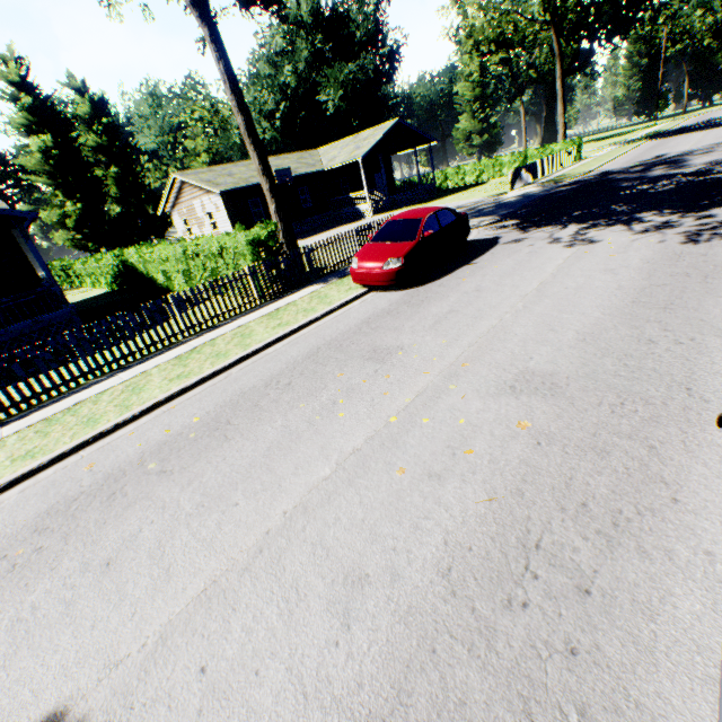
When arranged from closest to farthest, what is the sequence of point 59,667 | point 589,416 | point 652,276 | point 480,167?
point 59,667, point 589,416, point 652,276, point 480,167

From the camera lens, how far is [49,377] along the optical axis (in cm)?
837

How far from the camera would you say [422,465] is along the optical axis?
392cm

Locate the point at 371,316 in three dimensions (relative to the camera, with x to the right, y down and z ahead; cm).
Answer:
(25, -106, 855)

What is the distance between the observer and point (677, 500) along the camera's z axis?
2.94 metres

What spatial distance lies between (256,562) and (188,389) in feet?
15.6

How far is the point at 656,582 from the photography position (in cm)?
246

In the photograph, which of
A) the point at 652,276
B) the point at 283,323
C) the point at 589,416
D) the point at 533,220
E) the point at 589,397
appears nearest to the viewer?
the point at 589,416

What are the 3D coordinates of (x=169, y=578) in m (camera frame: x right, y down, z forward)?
(-1.79, 2.03, 3.38)

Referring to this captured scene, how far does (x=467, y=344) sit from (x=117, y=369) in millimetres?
8482

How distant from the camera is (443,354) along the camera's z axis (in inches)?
237

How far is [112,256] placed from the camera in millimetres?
22703

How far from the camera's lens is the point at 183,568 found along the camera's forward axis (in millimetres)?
3449

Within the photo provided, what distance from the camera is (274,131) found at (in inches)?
1816

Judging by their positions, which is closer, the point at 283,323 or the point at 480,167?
the point at 283,323

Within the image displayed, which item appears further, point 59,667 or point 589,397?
point 589,397

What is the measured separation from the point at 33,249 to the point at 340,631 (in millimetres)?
17303

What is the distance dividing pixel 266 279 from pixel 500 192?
801 inches

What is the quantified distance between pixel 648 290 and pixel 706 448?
4.19 meters

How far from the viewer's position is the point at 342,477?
403 cm

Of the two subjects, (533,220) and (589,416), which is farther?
(533,220)

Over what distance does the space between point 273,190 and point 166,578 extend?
1330cm

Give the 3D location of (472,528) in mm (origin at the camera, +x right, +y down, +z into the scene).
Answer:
(961, 1449, 3123)
